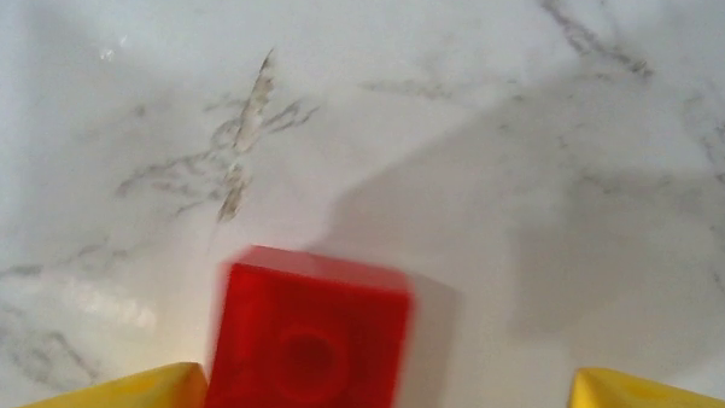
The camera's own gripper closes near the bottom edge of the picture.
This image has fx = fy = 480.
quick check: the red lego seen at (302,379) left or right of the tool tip Left.
